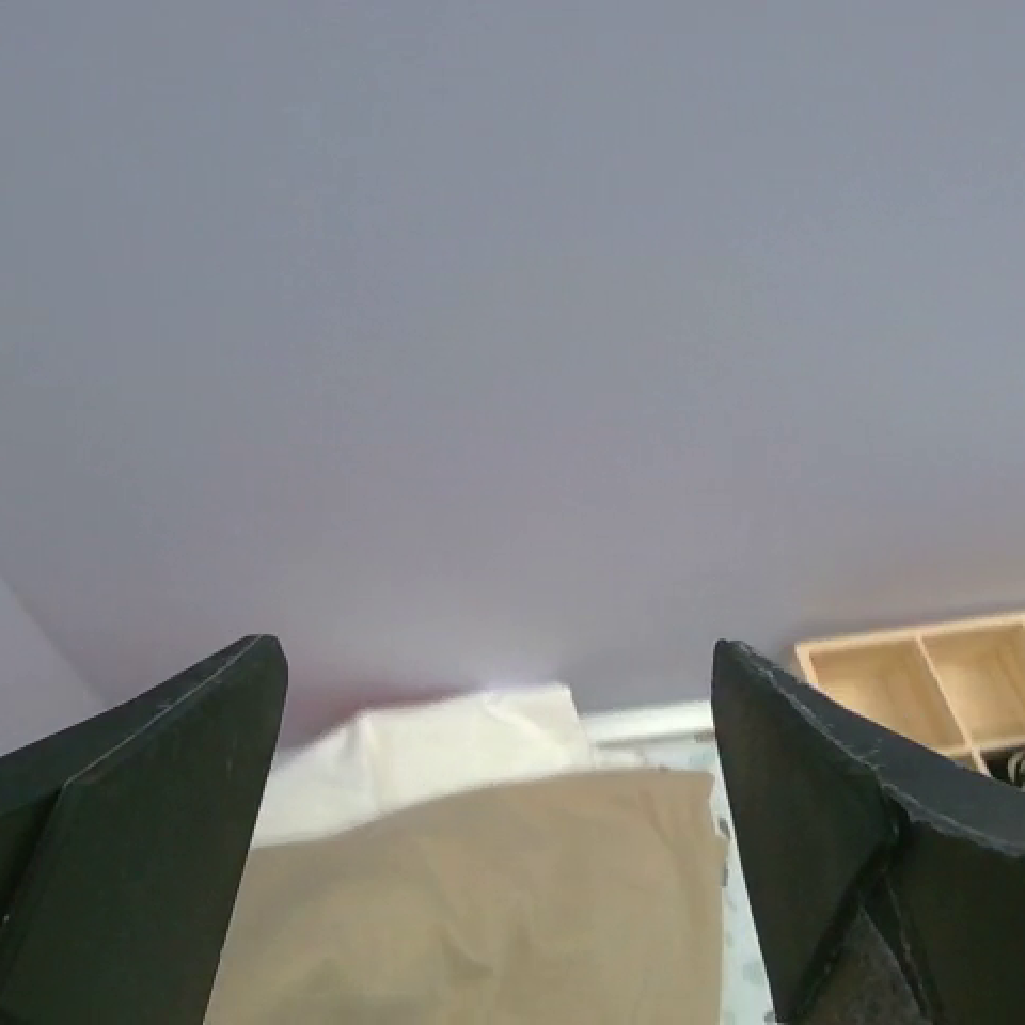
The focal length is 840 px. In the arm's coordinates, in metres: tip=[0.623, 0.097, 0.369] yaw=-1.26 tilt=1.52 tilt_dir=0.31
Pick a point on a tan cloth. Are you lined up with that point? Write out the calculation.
Tan cloth: at (558, 902)
Where the gripper would land if lowered straight down: (498, 978)
Gap right in the picture ≈ 0.030 m
Gap up in the picture ≈ 0.037 m
Picture right, in the arm's axes = (cos(yaw), sin(yaw)) = (cos(-1.26), sin(-1.26)) = (0.306, -0.952)
Picture up, in the arm's axes = (-sin(yaw), cos(yaw)) = (0.952, 0.306)
Move = gap right × picture right + gap up × picture up = 0.030 × (0.306, -0.952) + 0.037 × (0.952, 0.306) = (0.044, -0.017) m
Target = tip + move = (0.623, 0.097) + (0.044, -0.017) = (0.667, 0.080) m
Length of the move = √(0.044² + (-0.017)²) = 0.047 m
Lined up (within 0.02 m)? 0.047 ≥ 0.02, so no
